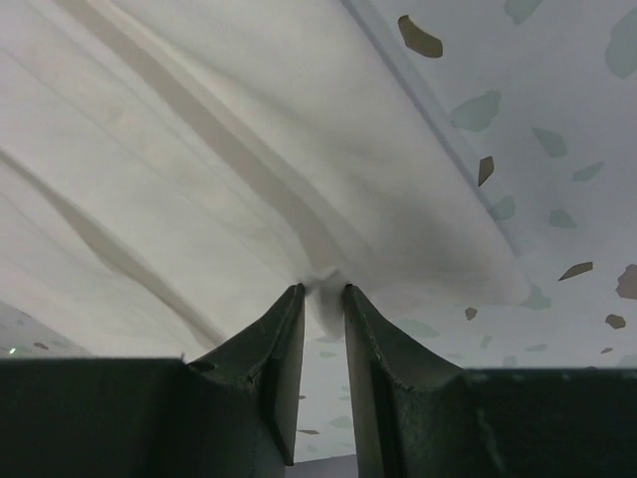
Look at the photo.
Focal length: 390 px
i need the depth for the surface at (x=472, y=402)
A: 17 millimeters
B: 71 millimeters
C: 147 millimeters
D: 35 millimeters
D: 35 millimeters

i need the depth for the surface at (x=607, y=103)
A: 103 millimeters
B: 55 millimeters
A: 103 millimeters

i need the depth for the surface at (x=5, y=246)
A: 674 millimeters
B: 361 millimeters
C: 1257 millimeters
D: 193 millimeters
D: 193 millimeters

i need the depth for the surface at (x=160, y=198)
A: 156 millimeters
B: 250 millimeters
A: 156 millimeters

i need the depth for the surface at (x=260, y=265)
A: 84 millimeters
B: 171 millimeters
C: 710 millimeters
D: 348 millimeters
B: 171 millimeters

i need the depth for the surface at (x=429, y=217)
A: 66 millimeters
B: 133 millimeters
B: 133 millimeters

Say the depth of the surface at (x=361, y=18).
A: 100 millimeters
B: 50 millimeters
A: 100 millimeters

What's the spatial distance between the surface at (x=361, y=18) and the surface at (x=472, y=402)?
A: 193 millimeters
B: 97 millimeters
B: 97 millimeters

